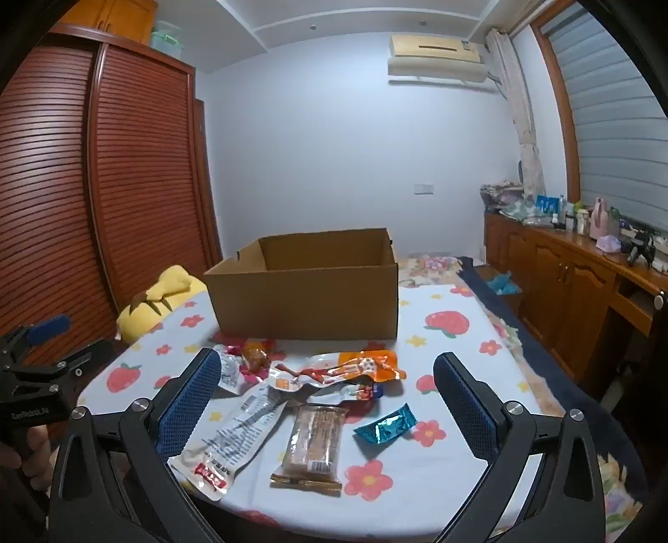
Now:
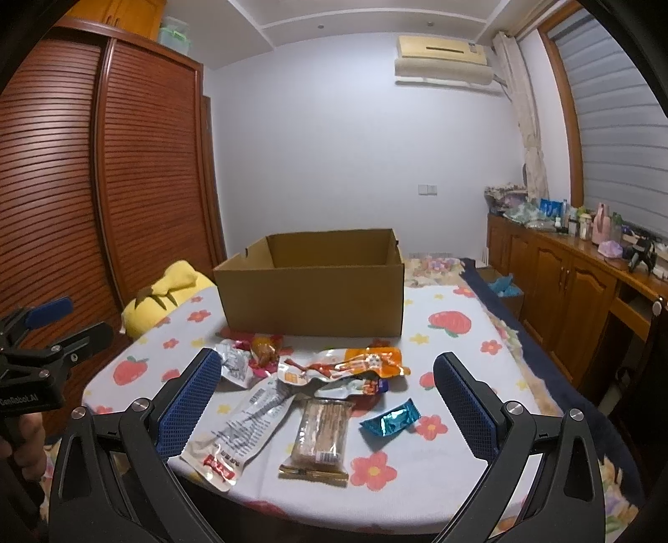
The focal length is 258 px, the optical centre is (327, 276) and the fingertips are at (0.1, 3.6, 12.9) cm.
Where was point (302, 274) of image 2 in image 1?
[292, 276]
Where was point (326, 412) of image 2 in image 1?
[319, 419]
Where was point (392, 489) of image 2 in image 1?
[387, 498]
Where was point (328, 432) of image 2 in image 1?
[320, 441]
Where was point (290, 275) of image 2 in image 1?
[283, 278]
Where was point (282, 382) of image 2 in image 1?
[273, 389]
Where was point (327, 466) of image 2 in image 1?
[319, 475]
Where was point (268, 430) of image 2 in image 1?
[259, 438]
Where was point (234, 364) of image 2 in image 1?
[225, 370]
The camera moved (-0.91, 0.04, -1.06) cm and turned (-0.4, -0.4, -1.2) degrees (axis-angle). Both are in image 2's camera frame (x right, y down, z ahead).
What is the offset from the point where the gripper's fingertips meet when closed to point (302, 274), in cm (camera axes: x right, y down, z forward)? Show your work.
In image 1: (292, 276)
Lens distortion: small
Corrected for the turn = (292, 276) rotated by (0.4, 0.4, 1.2) degrees = (294, 273)
Parallax in x = 294 − 302 = -8 px, too small to triangulate
Estimated depth ≈ 36.7 cm
Right of the camera = (x − centre x) × depth ÷ focal length = (302 − 327) × 36.7 ÷ 258 = -3.6 cm
Down from the camera = (y − centre y) × depth ÷ focal length = (274 − 276) × 36.7 ÷ 258 = -0.3 cm
Offset = (right, down, depth) − fingertips = (-3.6, -0.3, 36.7) − (0.1, 3.6, 12.9) = (-3.7, -3.9, 23.8) cm
Between the fingers? no
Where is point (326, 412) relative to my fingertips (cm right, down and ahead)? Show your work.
In image 1: (319, 419)
Lens distortion: too large to triangulate
Estimated depth ≈ 24.3 cm
Right of the camera ≈ -0.1 cm
Down from the camera ≈ 14.2 cm
Offset = (right, down, depth) − fingertips = (-0.1, 14.2, 24.3) − (0.1, 3.6, 12.9) = (-0.2, 10.6, 11.4) cm
Between the fingers? no
